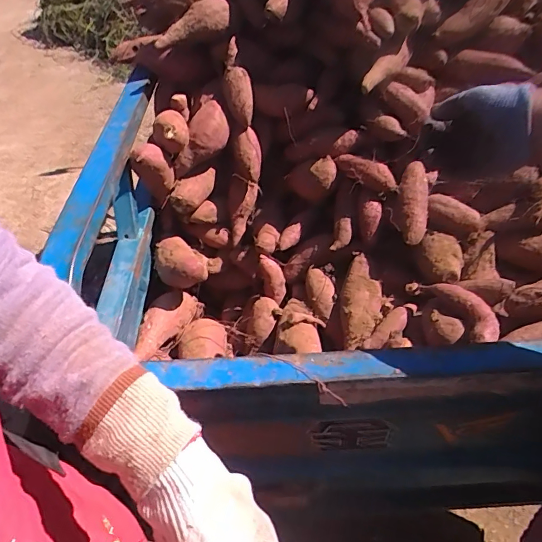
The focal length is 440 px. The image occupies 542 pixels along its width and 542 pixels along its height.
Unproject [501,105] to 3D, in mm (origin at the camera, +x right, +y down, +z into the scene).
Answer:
(212, -152, 405)

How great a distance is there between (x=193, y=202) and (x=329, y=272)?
0.811 ft

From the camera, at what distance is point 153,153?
2.081 ft

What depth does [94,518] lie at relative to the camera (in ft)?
1.445

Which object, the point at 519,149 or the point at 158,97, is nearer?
the point at 519,149

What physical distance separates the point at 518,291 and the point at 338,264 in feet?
0.841

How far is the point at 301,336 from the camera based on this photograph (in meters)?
0.659

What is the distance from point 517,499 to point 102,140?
0.877 metres

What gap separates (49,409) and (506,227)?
0.654m

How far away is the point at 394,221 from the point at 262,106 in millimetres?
278

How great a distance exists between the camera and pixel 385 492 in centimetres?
72.7

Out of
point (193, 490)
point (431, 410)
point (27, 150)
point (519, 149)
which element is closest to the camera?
point (193, 490)

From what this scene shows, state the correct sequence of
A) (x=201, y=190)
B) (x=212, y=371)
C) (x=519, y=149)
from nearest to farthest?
1. (x=519, y=149)
2. (x=212, y=371)
3. (x=201, y=190)

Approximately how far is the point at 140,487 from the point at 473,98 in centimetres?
43.2

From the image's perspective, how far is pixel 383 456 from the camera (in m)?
0.620

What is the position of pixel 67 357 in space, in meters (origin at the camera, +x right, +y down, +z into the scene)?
(-0.134, 0.057, 0.290)

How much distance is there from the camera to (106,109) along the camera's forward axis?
2550 mm

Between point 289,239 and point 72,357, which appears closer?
point 72,357

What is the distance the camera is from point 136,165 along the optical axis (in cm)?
62.1

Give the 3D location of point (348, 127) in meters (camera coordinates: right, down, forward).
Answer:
(0.125, -0.231, 0.708)

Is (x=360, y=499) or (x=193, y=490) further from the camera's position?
(x=360, y=499)

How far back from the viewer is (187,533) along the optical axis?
259 mm

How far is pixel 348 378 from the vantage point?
0.472 m
